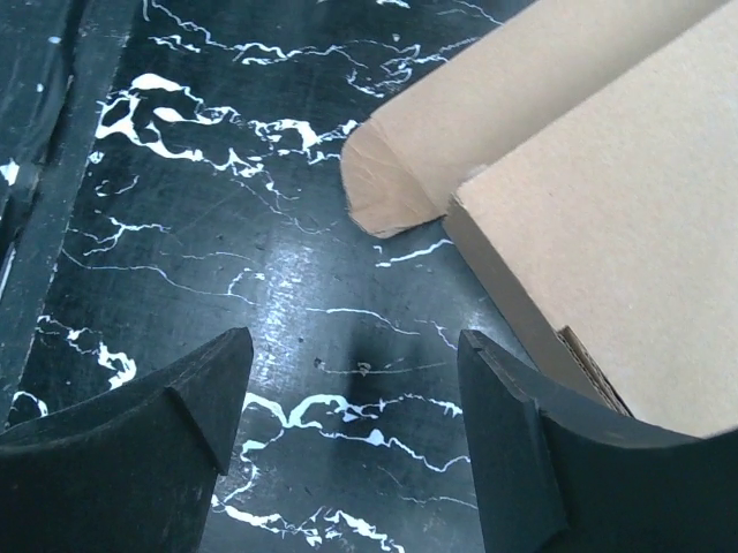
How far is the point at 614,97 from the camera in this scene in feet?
0.57

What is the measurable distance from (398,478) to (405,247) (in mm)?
107

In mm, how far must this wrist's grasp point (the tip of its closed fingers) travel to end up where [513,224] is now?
71

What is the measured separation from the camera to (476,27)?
247mm

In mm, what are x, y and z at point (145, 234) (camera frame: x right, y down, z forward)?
(-110, -21, 249)

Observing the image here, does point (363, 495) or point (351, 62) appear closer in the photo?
point (363, 495)

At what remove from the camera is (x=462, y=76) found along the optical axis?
0.24 m

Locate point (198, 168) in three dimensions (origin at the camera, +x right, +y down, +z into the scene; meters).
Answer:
(-0.085, -0.054, 0.251)

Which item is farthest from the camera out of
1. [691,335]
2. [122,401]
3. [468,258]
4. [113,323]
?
[113,323]

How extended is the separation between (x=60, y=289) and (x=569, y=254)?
0.775 feet

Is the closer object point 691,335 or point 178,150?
point 691,335

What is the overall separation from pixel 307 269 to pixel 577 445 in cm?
18.8

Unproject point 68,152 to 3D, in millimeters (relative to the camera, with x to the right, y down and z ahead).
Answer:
(-156, -64, 261)

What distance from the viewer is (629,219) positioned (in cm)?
17.0

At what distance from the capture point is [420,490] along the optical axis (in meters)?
0.23

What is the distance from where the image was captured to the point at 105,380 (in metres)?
0.24

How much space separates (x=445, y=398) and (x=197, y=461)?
0.14 m

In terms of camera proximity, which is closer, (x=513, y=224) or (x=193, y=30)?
(x=513, y=224)

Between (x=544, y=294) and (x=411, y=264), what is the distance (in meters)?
0.08

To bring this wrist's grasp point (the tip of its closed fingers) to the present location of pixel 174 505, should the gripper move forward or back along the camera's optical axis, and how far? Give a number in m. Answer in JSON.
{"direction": "back", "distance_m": 0.056}

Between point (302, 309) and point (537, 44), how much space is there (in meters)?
0.17

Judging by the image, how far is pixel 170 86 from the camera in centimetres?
25.7

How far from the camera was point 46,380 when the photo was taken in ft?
0.80

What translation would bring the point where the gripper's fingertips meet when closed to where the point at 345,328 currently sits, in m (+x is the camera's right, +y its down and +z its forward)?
(-0.006, 0.006, 0.087)

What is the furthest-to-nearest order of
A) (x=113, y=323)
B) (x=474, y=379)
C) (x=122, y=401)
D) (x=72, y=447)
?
(x=113, y=323) > (x=474, y=379) > (x=122, y=401) > (x=72, y=447)

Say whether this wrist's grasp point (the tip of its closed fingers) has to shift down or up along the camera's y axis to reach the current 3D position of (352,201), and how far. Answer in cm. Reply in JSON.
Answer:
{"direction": "up", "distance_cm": 5.3}

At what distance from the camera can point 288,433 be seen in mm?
233
